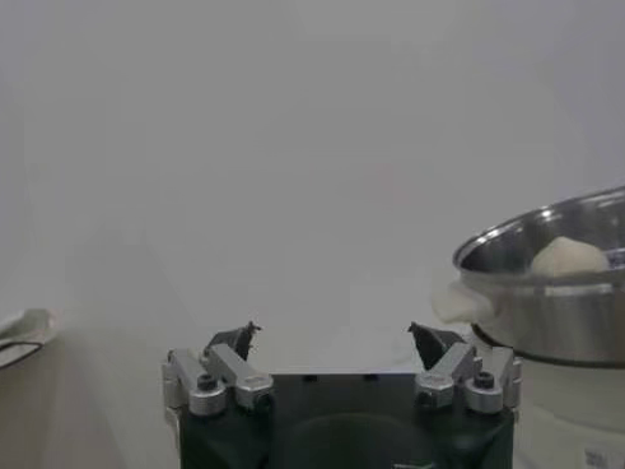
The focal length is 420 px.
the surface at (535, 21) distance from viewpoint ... 64.0 centimeters
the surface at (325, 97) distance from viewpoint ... 64.9 centimeters
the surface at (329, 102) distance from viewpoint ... 65.0 centimeters
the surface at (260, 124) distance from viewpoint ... 65.3 centimeters
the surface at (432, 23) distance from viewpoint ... 63.9 centimeters
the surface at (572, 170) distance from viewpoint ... 67.7 centimeters
